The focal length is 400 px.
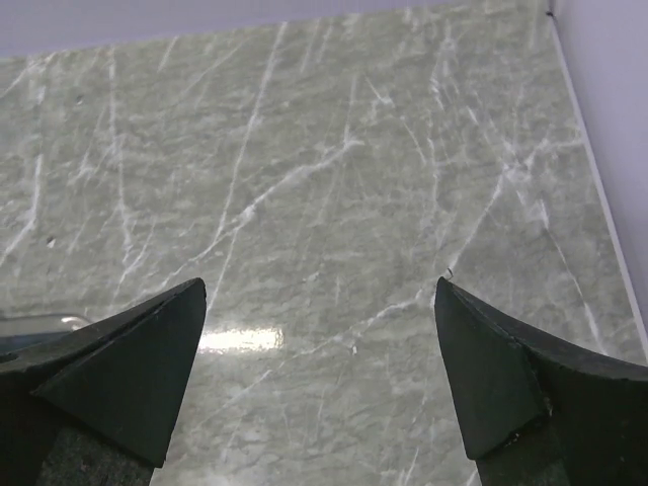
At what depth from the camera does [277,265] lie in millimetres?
415

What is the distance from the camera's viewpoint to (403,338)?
379 mm

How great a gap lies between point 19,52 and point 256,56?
1.133 feet

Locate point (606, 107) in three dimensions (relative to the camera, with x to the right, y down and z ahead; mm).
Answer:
(295, -143, 422)

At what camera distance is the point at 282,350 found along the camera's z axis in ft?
1.269

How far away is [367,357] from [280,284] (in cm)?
11.3

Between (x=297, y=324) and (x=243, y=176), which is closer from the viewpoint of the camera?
(x=297, y=324)

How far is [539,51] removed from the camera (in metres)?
0.468

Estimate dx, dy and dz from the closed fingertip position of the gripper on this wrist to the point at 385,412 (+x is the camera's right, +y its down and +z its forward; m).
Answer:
(0.054, 0.137, 0.211)

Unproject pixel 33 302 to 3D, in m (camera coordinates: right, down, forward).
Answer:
(-0.326, 0.067, 0.431)

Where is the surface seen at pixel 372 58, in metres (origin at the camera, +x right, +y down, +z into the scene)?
(0.050, -0.226, 0.490)

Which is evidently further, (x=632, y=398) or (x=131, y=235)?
(x=131, y=235)

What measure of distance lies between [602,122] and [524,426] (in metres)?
0.460

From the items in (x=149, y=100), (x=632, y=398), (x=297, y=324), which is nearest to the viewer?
(x=632, y=398)

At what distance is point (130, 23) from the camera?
51.9 cm

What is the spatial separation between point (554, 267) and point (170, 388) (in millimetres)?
377

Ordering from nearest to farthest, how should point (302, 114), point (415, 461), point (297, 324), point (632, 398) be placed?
point (632, 398) → point (415, 461) → point (297, 324) → point (302, 114)

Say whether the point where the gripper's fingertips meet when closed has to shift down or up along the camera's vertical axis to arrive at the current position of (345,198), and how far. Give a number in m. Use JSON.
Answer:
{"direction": "up", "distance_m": 0.064}

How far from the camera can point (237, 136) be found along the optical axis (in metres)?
0.473

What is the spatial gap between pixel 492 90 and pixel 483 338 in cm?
43.4

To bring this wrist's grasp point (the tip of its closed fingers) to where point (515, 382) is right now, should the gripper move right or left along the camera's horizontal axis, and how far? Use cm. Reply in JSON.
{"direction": "right", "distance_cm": 4.4}

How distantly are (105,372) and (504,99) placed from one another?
1.575 feet

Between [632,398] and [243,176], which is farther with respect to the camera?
[243,176]

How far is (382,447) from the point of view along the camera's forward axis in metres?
0.351

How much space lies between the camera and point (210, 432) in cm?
36.9

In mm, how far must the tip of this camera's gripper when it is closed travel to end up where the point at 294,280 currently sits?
262

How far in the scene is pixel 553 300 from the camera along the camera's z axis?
376mm
